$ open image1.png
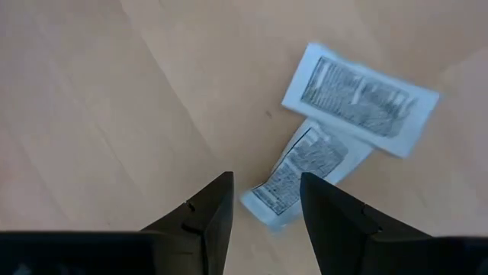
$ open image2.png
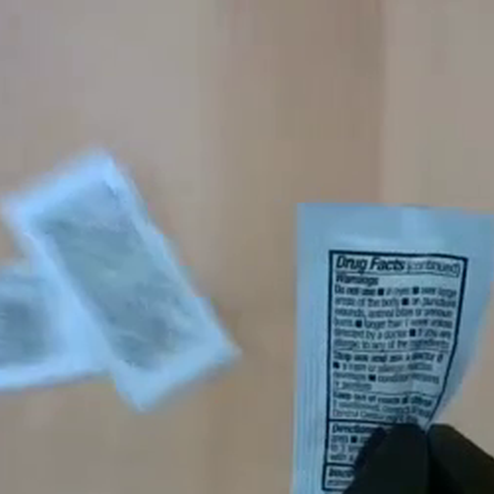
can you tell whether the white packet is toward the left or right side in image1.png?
right
